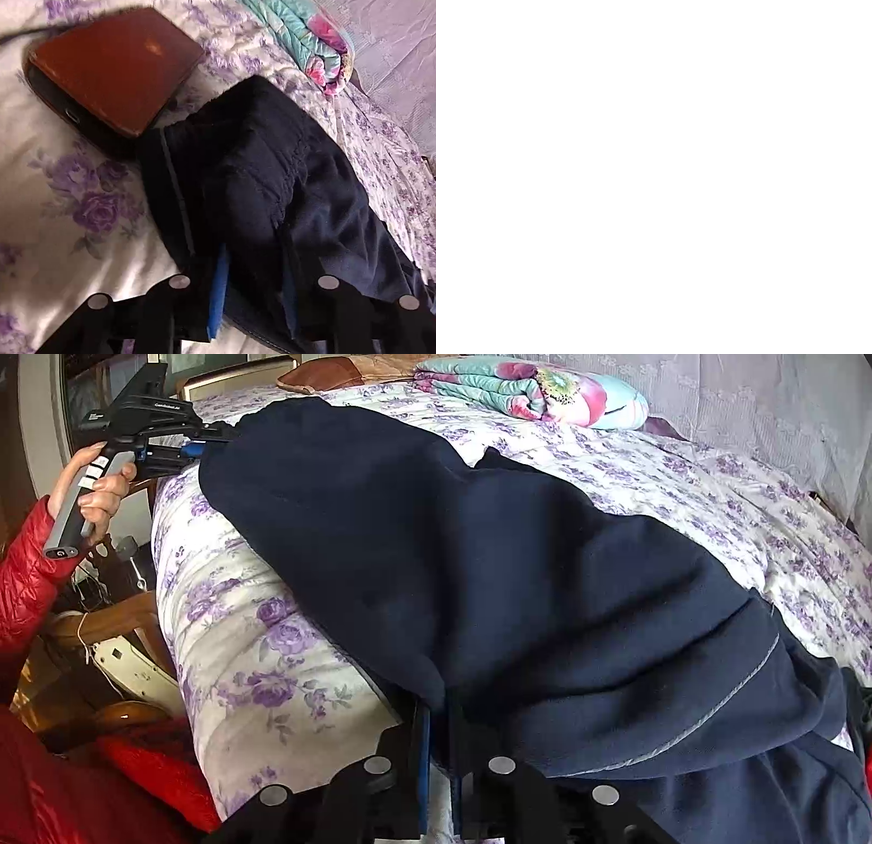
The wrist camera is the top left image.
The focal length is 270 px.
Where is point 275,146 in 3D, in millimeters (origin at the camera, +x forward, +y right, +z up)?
(143, 32, 17)

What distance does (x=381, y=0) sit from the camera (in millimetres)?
612

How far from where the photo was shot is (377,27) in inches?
26.50

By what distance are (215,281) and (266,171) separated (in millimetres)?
65

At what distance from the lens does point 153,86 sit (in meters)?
0.14

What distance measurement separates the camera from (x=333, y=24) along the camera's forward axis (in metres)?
0.56

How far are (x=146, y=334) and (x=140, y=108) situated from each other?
0.10 meters

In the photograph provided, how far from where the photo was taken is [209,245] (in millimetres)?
113

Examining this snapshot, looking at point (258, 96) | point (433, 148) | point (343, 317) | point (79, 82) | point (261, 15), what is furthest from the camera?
point (433, 148)

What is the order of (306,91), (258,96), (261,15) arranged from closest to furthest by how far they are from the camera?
1. (258,96)
2. (306,91)
3. (261,15)

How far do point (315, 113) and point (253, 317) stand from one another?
33.5cm

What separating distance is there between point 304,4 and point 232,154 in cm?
49.2

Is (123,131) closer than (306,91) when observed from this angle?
Yes

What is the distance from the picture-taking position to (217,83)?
23.1 centimetres

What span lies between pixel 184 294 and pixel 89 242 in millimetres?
44

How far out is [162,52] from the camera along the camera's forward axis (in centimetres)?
16.7

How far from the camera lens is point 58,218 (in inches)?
3.45

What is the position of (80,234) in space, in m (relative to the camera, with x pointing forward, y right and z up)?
(0.091, -0.053, -0.022)

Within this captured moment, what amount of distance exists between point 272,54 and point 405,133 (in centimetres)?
67.3

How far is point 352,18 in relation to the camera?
2.274ft

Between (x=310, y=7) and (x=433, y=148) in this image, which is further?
(x=433, y=148)

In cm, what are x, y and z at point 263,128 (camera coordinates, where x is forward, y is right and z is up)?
(14.4, 2.5, 2.7)

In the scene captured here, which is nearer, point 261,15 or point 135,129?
point 135,129
